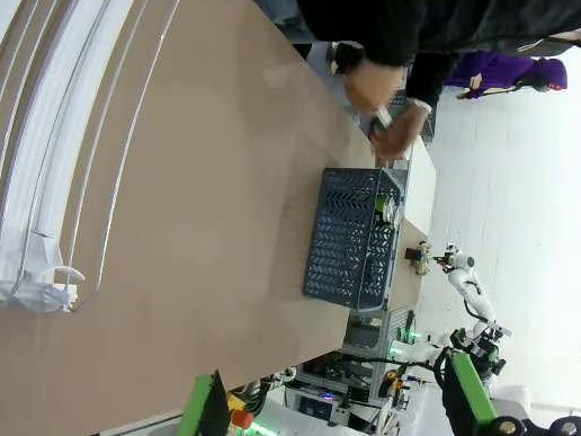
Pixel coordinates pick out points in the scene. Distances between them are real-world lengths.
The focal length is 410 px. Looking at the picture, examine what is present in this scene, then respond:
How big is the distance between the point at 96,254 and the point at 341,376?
8.406ft

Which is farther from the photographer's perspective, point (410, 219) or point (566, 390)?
point (566, 390)

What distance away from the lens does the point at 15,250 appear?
287 mm

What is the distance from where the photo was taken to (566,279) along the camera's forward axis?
339.4 centimetres

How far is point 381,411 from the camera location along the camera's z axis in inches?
93.99

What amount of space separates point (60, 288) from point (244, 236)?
13.27 inches

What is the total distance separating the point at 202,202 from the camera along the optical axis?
52.3 centimetres

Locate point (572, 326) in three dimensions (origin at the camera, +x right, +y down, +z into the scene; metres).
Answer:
(2.781, 1.035, 3.267)

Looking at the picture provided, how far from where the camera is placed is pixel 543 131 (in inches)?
149.40

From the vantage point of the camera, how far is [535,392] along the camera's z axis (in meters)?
3.271

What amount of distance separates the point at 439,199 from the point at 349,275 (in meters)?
3.638

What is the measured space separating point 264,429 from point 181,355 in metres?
0.513

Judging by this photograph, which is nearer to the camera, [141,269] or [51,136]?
[51,136]

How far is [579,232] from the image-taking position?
3428 mm

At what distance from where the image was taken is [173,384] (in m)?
0.502

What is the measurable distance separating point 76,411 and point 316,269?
55.0 cm

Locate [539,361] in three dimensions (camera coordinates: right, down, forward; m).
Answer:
(2.451, 1.386, 3.332)

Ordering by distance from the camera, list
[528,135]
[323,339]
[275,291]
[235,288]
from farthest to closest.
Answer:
[528,135], [323,339], [275,291], [235,288]

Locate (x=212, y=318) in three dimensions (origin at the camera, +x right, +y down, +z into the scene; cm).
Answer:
(-11.4, 14.2, 56.9)

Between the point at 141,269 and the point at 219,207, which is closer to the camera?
the point at 141,269

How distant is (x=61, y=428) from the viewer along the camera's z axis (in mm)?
339

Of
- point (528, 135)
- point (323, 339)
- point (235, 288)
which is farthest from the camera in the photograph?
point (528, 135)

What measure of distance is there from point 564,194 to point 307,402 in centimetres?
326.6
